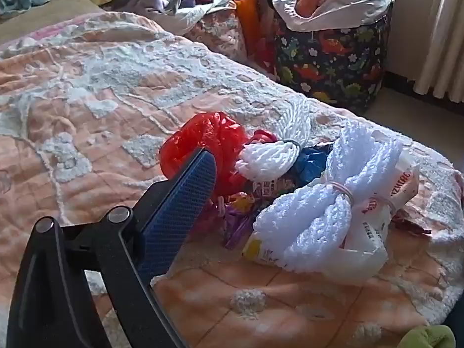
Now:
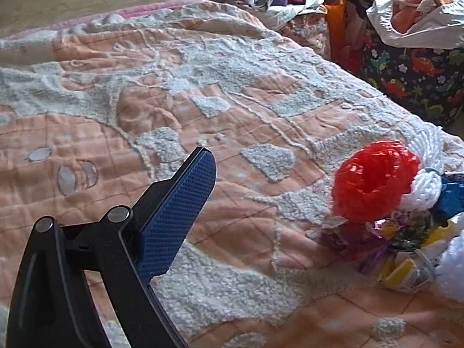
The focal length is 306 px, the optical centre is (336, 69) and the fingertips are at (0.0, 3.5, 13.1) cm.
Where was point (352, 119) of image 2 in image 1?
[226, 103]
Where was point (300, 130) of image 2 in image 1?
[175, 119]
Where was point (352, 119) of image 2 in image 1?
[225, 103]
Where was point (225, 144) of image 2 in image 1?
[110, 140]
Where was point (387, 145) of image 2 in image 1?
[205, 116]
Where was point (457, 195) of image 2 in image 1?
[322, 165]
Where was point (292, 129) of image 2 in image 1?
[168, 119]
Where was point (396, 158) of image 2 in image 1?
[207, 126]
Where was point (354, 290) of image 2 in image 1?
[217, 264]
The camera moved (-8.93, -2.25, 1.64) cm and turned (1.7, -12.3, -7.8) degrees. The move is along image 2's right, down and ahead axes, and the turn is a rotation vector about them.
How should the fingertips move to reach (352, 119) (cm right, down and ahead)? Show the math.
Same point in image 1: (226, 103)
Lens distortion: too large to triangulate
Depth by eye ≈ 39.4 cm
Right of the camera = (x - centre x) · depth / focal length = (352 - 336) · 39.4 / 306 = 2.1 cm
Down from the camera = (y - centre y) · depth / focal length = (119 - 69) · 39.4 / 306 = 6.4 cm
From the fingertips = (right, down, depth) - fingertips = (2.1, 6.4, 39.4) - (0.0, 3.5, 13.1) = (2.1, 2.9, 26.3) cm
Between the fingers? no
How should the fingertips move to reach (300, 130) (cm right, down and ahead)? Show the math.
Same point in image 1: (175, 119)
Lens distortion: too large to triangulate
Depth by eye ≈ 36.1 cm
Right of the camera = (x - centre x) · depth / focal length = (300 - 336) · 36.1 / 306 = -4.2 cm
Down from the camera = (y - centre y) · depth / focal length = (130 - 69) · 36.1 / 306 = 7.2 cm
From the fingertips = (right, down, depth) - fingertips = (-4.2, 7.2, 36.1) - (0.0, 3.5, 13.1) = (-4.2, 3.7, 23.0) cm
Between the fingers? no
